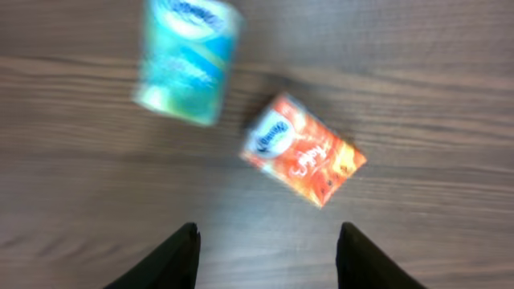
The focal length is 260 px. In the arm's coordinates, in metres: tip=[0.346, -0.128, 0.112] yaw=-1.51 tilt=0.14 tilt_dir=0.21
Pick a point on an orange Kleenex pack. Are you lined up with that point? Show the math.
Orange Kleenex pack: at (297, 151)
Where the gripper would land: (259, 155)
Offset right in the picture ≈ 0.026 m
Offset up in the picture ≈ 0.003 m
Picture right, in the arm's axes = (cos(yaw), sin(yaw)) = (cos(-1.51), sin(-1.51)) = (0.061, -0.998)
Picture up, in the arm's axes = (-sin(yaw), cos(yaw)) = (0.998, 0.061)
Move = offset right * picture right + offset up * picture up = 0.026 * (0.061, -0.998) + 0.003 * (0.998, 0.061) = (0.005, -0.026) m
Goal = tip + move = (0.346, -0.128) + (0.005, -0.026) = (0.351, -0.154) m
Distance to move = sqrt(0.005^2 + (-0.026)^2) = 0.026 m
Lined up (within 0.02 m)? 0.026 >= 0.02, so no
